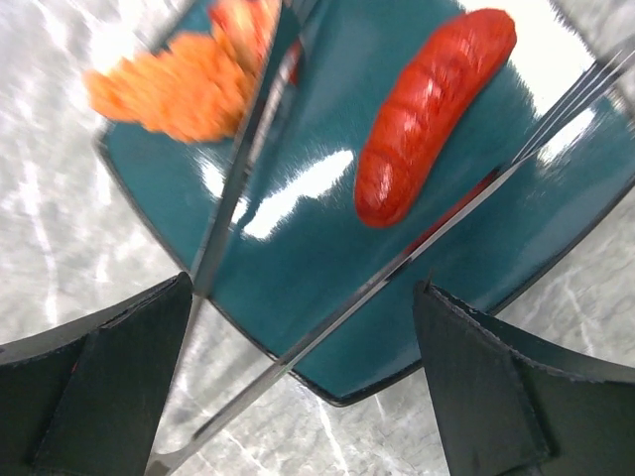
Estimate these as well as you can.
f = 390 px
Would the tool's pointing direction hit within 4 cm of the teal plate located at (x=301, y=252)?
Yes.
